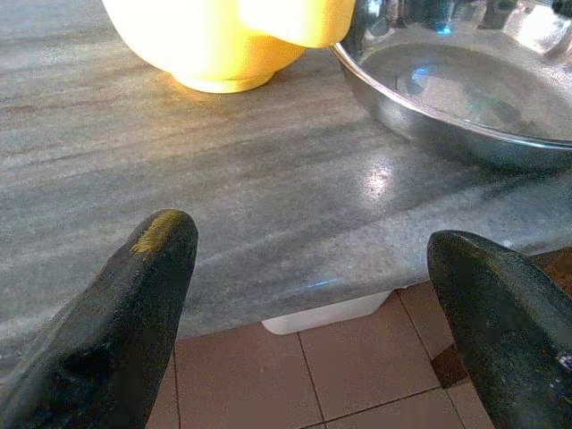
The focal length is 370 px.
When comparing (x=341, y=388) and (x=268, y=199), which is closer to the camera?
(x=268, y=199)

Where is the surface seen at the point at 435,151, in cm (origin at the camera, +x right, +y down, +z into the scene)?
(6.4, -2.7, 15.4)

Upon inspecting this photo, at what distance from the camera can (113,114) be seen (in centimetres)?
16.1

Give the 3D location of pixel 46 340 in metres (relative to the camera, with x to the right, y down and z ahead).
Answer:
(-0.038, 0.020, 0.058)

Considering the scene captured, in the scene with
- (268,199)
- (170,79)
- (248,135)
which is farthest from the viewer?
(170,79)

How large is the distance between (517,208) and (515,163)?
1.8 centimetres

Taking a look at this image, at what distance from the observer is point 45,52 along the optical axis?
0.625 ft

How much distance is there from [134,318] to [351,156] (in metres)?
0.113

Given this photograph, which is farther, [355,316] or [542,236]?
[355,316]

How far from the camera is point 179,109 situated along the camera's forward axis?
166 mm

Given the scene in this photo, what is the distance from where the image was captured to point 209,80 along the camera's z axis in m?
0.168

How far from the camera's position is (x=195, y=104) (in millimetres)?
169

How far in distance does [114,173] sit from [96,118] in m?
0.038

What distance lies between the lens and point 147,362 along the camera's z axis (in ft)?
0.227

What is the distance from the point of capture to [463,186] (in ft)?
0.476

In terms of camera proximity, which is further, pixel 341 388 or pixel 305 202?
pixel 341 388

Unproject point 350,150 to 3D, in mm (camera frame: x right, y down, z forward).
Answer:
(28, -27, 155)

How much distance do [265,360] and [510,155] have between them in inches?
29.89

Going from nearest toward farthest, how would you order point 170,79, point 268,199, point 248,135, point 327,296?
point 327,296 → point 268,199 → point 248,135 → point 170,79

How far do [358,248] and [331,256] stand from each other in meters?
0.011

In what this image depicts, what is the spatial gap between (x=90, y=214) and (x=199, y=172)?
0.041m

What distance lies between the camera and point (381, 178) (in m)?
0.146

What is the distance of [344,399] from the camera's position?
759 mm
